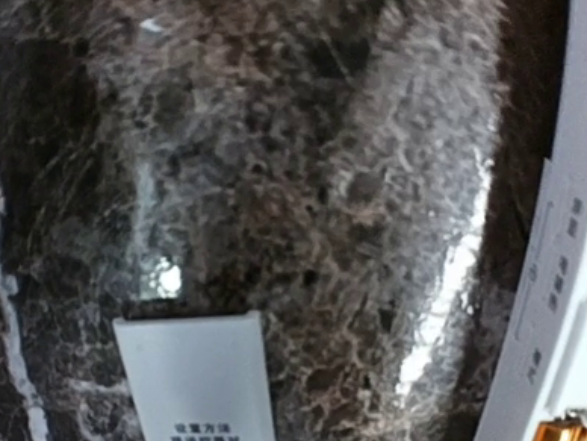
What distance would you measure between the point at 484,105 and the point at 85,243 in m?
0.08

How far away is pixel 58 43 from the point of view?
0.275 feet

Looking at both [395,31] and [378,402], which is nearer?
[395,31]

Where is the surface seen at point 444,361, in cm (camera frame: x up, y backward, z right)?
(-2.9, -10.1, 3.1)

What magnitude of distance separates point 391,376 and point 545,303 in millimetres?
36

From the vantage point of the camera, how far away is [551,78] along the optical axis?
8.5 cm

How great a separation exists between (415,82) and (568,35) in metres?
0.03

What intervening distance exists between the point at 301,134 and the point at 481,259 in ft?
0.14

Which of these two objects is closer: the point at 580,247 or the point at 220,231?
the point at 580,247

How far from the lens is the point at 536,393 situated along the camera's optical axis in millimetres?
80

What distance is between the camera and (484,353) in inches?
3.96

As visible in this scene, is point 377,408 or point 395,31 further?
point 377,408

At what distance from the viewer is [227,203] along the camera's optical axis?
0.303 ft

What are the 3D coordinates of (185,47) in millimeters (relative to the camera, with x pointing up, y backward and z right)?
(30, -84, -18)

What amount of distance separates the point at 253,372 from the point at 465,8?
0.261 ft

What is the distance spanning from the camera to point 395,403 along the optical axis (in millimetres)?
104

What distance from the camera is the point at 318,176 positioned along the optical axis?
0.09 metres

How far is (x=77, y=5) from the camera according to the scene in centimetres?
8.2

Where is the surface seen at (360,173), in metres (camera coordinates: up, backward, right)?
(0.008, -0.091, 0.012)

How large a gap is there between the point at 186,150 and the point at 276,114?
1.7cm

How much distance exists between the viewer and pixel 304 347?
10.1 centimetres
